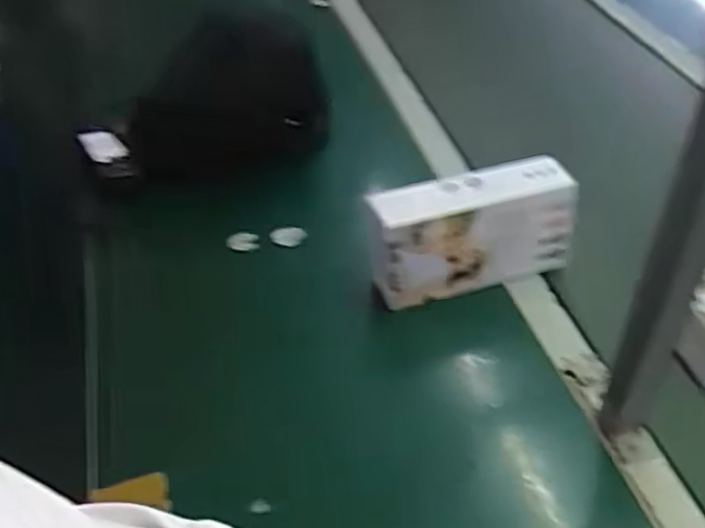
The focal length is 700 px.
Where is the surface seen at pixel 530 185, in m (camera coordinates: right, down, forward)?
(0.175, -0.073, 0.675)

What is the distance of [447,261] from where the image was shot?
675mm

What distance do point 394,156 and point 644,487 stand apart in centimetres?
58.1

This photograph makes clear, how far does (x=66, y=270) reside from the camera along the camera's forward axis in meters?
2.155

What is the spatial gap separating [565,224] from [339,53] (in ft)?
2.611

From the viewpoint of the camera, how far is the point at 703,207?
0.424m

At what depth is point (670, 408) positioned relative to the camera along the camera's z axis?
559 mm

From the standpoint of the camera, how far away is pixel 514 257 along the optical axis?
707 mm

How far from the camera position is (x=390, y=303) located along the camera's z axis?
687mm

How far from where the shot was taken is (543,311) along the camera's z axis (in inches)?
27.21

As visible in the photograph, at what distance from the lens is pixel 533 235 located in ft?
2.273

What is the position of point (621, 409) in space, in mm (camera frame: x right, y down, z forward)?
(221, 118, 534)

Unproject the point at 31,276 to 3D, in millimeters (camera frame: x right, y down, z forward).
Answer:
(-881, 57, 2134)

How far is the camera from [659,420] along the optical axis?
1.807ft
